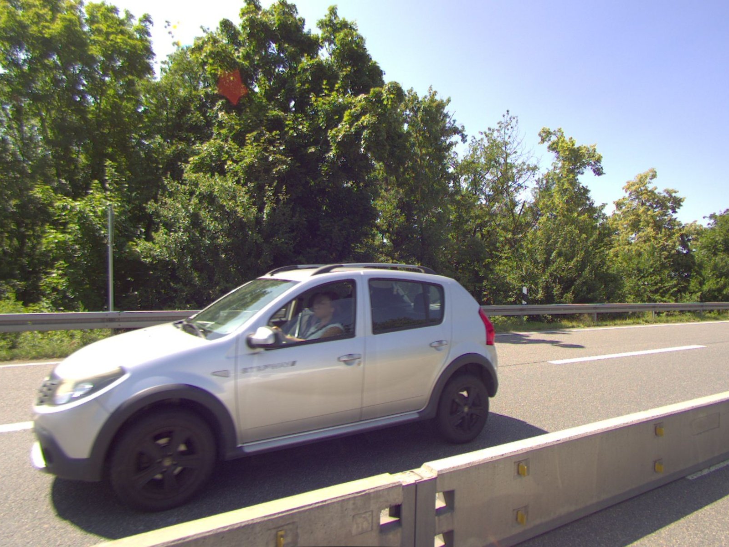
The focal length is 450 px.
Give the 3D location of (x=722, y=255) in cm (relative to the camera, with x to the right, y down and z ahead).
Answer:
(2638, -128, 3405)

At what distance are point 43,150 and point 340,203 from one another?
1199cm

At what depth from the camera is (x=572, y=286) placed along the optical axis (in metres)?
20.3

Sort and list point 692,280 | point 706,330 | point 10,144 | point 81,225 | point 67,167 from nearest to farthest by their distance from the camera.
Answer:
point 81,225, point 706,330, point 67,167, point 10,144, point 692,280

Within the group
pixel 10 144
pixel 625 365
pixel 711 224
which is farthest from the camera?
pixel 711 224

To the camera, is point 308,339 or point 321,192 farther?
point 321,192

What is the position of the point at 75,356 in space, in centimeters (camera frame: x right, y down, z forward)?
(-514, 142, 779)

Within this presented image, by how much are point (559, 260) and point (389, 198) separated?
11.3 m

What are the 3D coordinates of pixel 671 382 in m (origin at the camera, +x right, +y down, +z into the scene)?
(4.54, 1.56, 6.80)

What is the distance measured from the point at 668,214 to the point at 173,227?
3102cm

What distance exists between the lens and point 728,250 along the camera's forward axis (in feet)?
113

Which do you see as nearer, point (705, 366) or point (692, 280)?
point (705, 366)

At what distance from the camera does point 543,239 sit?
865 inches

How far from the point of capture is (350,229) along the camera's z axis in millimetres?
16200

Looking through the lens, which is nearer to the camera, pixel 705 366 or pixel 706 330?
pixel 705 366

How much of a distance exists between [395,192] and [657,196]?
18.6 meters

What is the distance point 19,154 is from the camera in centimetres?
1914

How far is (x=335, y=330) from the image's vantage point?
12.1 ft

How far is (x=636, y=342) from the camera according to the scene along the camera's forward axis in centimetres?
1121

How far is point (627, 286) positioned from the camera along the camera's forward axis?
27807mm

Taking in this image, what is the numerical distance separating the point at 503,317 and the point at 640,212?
102 ft

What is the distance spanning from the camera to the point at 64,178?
18.3 m

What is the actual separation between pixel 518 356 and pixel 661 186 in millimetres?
33813
